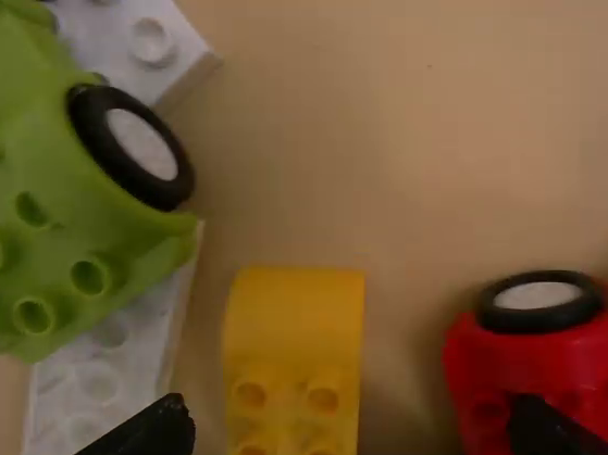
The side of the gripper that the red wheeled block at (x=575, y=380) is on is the right.
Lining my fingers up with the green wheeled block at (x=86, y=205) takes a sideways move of 0.046 metres left.
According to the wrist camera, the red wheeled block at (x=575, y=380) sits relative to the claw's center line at 0.014 metres up.
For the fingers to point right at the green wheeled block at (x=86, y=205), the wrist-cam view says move up.
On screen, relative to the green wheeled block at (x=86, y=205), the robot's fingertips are lower.
